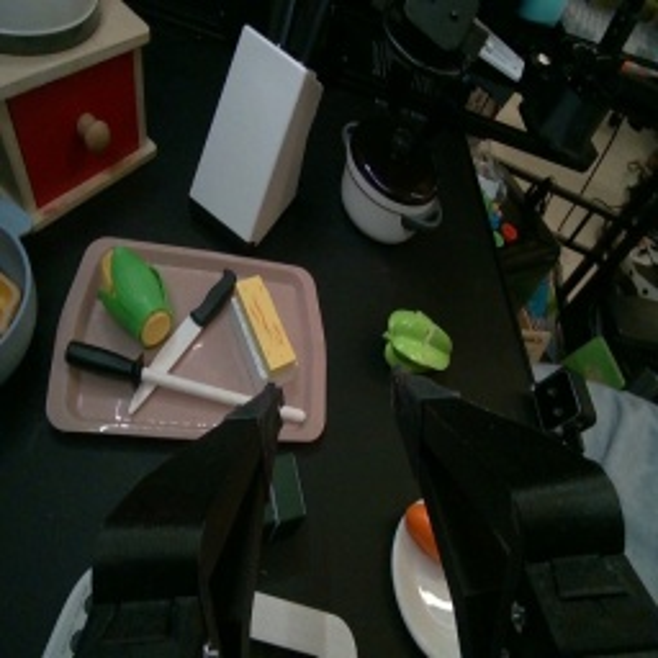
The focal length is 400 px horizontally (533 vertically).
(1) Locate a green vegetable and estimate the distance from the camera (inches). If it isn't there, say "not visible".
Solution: 140,294, 13.5 in
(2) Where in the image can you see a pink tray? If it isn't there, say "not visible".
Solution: 93,386
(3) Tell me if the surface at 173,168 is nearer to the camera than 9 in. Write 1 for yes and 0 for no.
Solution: 0
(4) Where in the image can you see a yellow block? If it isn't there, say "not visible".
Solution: 263,322
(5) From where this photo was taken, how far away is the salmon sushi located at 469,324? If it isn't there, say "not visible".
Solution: not visible
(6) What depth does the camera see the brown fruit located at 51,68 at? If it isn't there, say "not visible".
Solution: not visible
